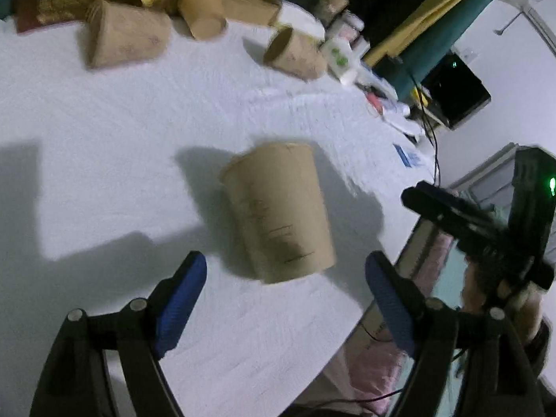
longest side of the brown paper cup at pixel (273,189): 8.4 centimeters
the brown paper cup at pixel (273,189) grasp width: 5.9 centimeters
